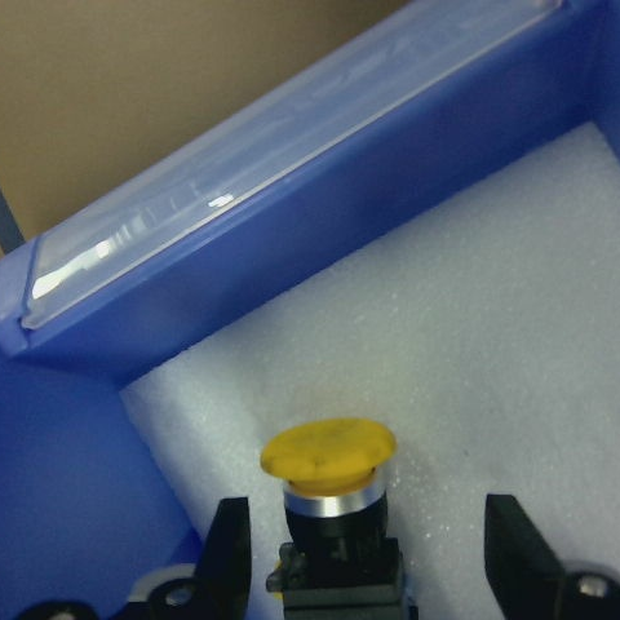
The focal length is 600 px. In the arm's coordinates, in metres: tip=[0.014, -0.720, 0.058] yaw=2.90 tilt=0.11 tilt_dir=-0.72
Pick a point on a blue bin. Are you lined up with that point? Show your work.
Blue bin: pixel (52, 504)
Going straight down, the gripper lands at: (365, 520)
Offset right in the picture: about -0.075 m
Offset up in the picture: about 0.013 m
Picture right, in the arm's axes = (cos(yaw), sin(yaw)) = (cos(2.90), sin(2.90)) = (-0.971, 0.239)
Picture up, in the arm's axes = (-sin(yaw), cos(yaw)) = (-0.239, -0.971)
Move = offset right * picture right + offset up * picture up = -0.075 * (-0.971, 0.239) + 0.013 * (-0.239, -0.971) = (0.070, -0.031) m
Target = tip + move = (0.014, -0.720) + (0.070, -0.031) = (0.084, -0.751) m
Length of the move = sqrt(0.070^2 + (-0.031)^2) = 0.077 m
Lined up (within 0.02 m)? 0.077 >= 0.02, so no
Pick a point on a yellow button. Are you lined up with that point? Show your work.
Yellow button: pixel (328, 457)
Going straight down, the gripper lands at: (365, 520)
Offset right in the picture: about -0.010 m
Offset up in the picture: about 0.017 m
Picture right, in the arm's axes = (cos(yaw), sin(yaw)) = (cos(2.90), sin(2.90)) = (-0.971, 0.239)
Picture up, in the arm's axes = (-sin(yaw), cos(yaw)) = (-0.239, -0.971)
Move = offset right * picture right + offset up * picture up = -0.010 * (-0.971, 0.239) + 0.017 * (-0.239, -0.971) = (0.006, -0.019) m
Target = tip + move = (0.014, -0.720) + (0.006, -0.019) = (0.020, -0.739) m
Length of the move = sqrt(0.006^2 + (-0.019)^2) = 0.01992 m
Lined up (within 0.02 m)? 0.01992 < 0.02, so yes
